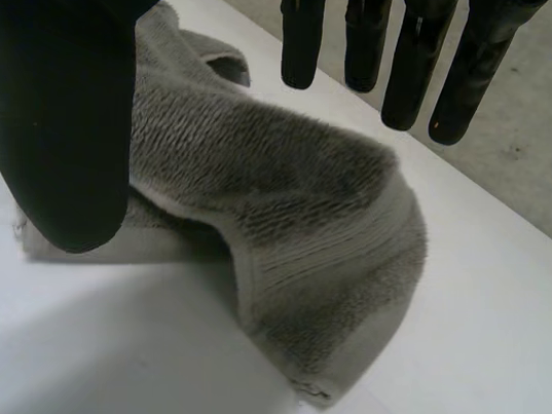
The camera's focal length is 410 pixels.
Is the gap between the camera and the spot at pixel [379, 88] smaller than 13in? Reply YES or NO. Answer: NO.
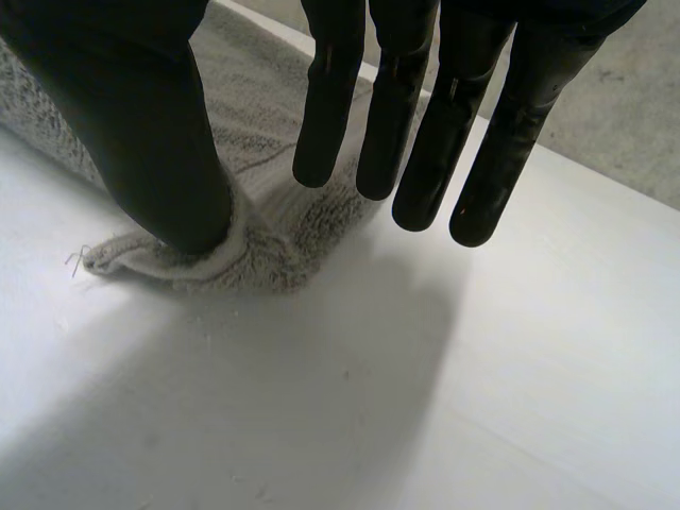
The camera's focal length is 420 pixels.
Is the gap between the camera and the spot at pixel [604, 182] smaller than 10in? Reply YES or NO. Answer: NO.
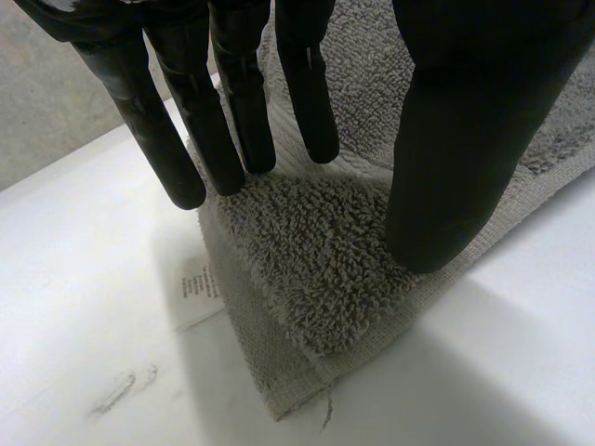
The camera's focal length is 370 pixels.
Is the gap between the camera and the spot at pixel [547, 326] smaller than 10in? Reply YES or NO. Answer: YES.
